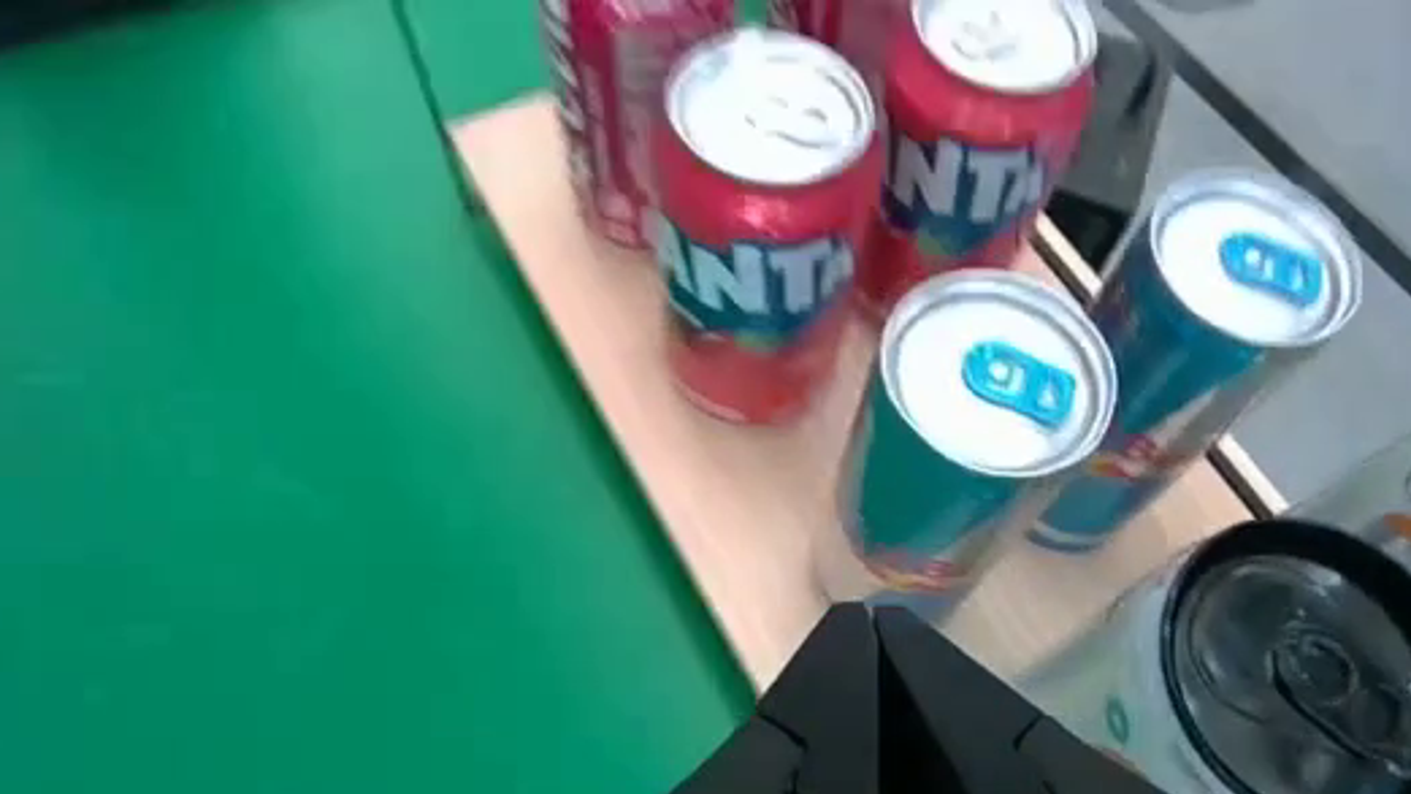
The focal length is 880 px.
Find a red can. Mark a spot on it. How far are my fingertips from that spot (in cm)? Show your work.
Where the fingertips would meet: pixel (866, 642), depth ≈ 10.9 cm
Red can: pixel (767, 139), depth ≈ 22.3 cm
Forward = object depth − fingertip depth = 22.3 − 10.9 = 11.4 cm
Right of the fingertips ≈ -1.4 cm
Down from the fingertips ≈ -10.8 cm
Straight-line distance = √(forward² + right² + down²) = √(11.4² + (-1.4)² + (-10.8)²) = 15.8 cm
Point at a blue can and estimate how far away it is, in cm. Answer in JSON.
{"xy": [1230, 288], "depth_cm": 19.9}
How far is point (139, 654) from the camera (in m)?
0.317
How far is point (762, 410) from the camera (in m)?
0.319
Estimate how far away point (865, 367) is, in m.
0.345
